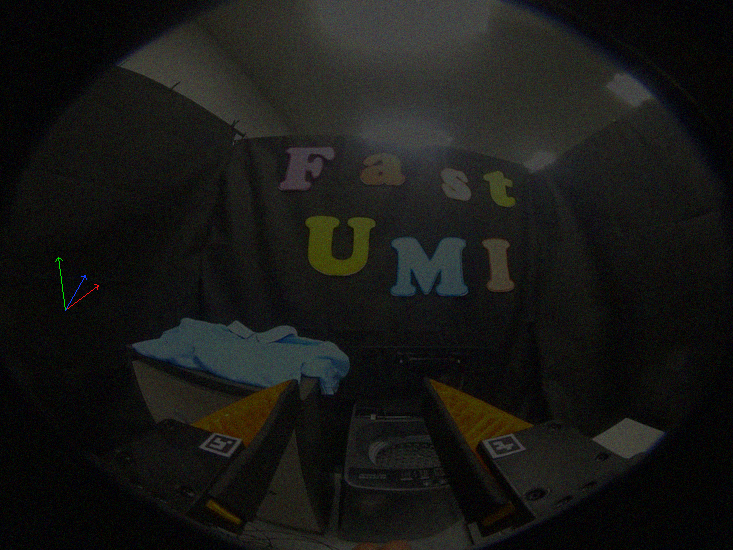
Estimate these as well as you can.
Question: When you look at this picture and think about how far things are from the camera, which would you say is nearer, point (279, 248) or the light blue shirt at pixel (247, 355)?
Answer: light blue shirt at pixel (247, 355)

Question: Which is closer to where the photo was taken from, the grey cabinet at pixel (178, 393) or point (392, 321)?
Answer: grey cabinet at pixel (178, 393)

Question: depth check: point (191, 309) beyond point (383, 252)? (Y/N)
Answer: N.

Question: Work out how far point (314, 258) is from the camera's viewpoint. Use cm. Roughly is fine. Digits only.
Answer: 112

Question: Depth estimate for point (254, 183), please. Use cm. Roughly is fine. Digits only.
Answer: 106

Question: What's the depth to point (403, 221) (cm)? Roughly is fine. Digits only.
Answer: 115

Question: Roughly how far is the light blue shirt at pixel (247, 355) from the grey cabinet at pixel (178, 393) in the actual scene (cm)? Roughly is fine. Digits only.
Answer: 16

